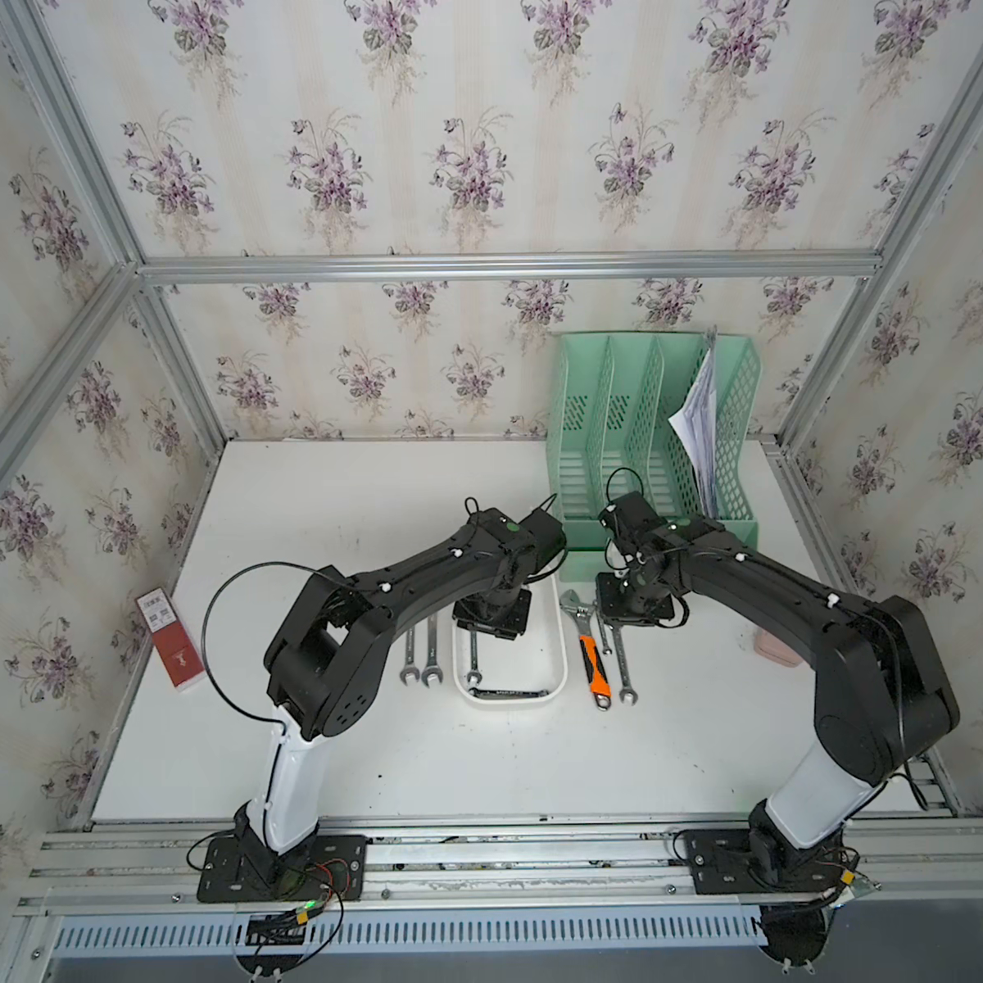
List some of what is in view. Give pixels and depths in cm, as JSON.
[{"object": "silver wrench at tray bottom", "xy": [481, 693], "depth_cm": 89.2}, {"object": "silver open end wrench", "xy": [627, 691], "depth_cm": 89.3}, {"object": "white papers in organizer", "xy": [695, 419], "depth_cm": 88.3}, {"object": "aluminium rail frame", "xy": [429, 882], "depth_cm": 74.1}]
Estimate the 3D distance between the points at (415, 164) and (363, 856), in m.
0.94
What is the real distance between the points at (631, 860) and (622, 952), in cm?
9.8
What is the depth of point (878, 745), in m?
0.46
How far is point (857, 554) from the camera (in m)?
1.08
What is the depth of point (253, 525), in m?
1.09
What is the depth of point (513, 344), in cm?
111.3
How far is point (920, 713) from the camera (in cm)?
47.5
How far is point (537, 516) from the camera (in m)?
0.78
